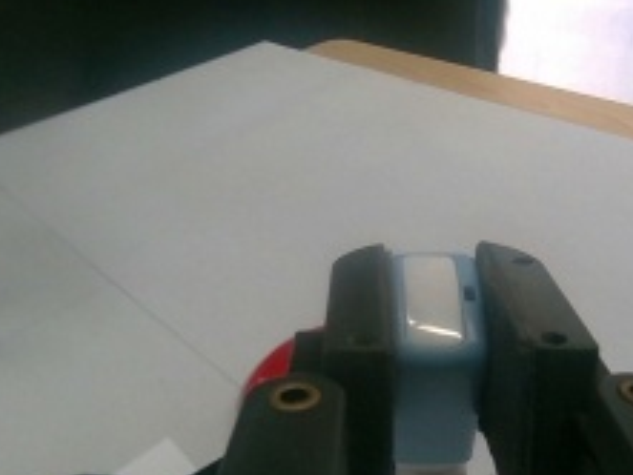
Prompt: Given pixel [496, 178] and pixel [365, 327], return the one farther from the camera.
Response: pixel [496, 178]

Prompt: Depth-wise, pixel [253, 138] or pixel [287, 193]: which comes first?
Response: pixel [287, 193]

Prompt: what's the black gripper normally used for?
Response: grabbing and holding things

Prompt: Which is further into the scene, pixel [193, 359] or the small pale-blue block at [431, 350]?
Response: pixel [193, 359]

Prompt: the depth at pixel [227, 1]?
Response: 136.6 cm

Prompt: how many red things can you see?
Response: just one

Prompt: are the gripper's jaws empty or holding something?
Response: holding something

